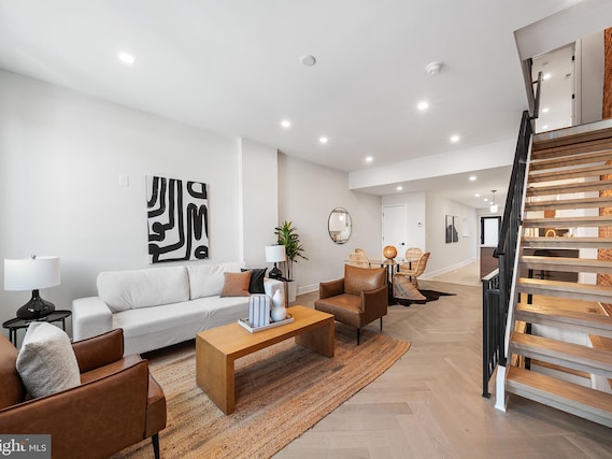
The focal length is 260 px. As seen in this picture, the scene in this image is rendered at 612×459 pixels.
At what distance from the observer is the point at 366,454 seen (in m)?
1.54

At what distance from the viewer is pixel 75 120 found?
10.3ft

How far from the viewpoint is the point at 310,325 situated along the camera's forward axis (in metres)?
2.46

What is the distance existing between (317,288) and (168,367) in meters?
3.58

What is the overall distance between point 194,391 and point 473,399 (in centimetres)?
225

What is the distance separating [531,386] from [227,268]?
11.5ft

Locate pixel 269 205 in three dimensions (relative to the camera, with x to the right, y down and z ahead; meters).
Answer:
(-0.65, -0.43, 4.77)

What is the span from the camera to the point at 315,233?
582 centimetres

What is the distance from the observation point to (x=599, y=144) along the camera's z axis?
317 cm

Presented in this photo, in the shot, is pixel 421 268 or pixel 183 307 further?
pixel 421 268

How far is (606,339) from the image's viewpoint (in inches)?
101

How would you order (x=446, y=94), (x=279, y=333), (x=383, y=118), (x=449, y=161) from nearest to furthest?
(x=279, y=333) < (x=446, y=94) < (x=383, y=118) < (x=449, y=161)

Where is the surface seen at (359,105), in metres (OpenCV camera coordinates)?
(0.69, -1.55, 3.22)

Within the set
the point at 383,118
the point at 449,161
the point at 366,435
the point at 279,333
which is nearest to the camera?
the point at 366,435

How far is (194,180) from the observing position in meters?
4.01

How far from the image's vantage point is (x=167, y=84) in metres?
2.89

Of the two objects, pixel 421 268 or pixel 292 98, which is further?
pixel 421 268

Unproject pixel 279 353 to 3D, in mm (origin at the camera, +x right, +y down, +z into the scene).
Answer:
(-278, 1336, 2820)

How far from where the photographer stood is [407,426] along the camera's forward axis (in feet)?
5.67

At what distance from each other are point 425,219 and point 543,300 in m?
3.60

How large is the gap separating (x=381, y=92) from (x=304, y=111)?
0.99 m

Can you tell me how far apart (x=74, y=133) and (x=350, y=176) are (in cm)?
516

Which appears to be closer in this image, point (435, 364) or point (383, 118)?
point (435, 364)
